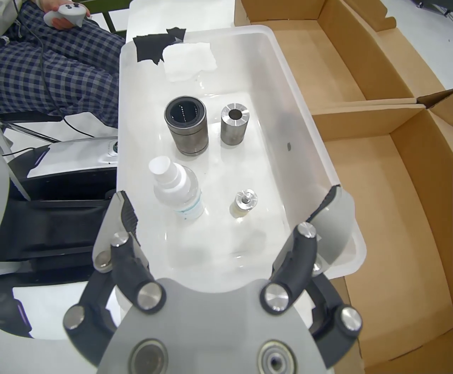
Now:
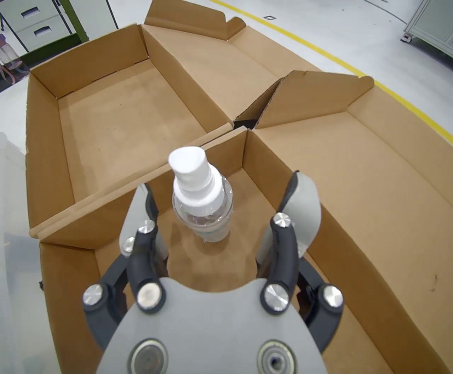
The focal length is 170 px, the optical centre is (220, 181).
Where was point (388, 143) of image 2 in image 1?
out of view
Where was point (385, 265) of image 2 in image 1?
out of view
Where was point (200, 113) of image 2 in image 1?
[371, 82]
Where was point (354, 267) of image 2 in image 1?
out of view
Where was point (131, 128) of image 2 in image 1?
[305, 71]
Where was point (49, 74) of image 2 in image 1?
out of view
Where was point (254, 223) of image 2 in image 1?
[392, 173]
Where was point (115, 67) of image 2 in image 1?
[290, 15]
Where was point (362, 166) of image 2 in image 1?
out of view
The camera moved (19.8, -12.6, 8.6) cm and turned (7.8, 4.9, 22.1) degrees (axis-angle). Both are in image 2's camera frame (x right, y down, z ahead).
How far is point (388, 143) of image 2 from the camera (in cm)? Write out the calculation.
In image 1: out of view, so can't triangulate
Depth: about 23.1 cm
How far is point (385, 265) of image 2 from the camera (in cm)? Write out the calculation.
In image 1: out of view, so can't triangulate
Depth: about 11.2 cm
